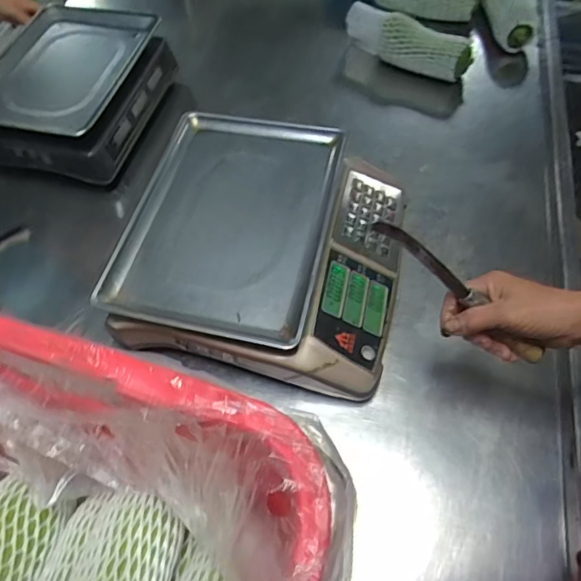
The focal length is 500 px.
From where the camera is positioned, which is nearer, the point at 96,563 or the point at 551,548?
the point at 96,563

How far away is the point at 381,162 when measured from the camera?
817 millimetres

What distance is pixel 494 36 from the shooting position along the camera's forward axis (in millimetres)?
965

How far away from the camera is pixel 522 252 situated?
0.747 meters

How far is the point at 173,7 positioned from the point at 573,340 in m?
1.198

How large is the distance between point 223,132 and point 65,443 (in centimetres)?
47.3

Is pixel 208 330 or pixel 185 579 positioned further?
pixel 208 330

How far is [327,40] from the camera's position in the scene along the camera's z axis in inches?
45.13

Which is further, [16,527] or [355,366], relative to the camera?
[355,366]

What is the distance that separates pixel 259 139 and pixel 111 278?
281 millimetres

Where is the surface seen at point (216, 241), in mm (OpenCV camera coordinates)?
(-91, -60, 613)

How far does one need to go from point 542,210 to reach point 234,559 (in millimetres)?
676

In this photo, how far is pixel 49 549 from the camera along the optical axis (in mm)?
449

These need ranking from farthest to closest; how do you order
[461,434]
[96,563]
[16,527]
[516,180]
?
1. [516,180]
2. [461,434]
3. [16,527]
4. [96,563]

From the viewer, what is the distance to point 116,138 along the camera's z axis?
783 mm

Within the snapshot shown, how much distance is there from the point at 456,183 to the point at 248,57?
2.591 feet

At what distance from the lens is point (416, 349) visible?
0.649 m

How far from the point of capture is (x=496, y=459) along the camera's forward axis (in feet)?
1.921

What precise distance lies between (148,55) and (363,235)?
52.8cm

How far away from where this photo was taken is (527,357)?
19.46 inches

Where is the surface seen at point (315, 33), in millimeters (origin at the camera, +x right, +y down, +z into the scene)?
(57, -601, 1159)

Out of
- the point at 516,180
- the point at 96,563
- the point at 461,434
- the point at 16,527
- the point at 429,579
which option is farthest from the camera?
the point at 516,180

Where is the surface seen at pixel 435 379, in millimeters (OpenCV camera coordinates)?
(178, 109, 631)
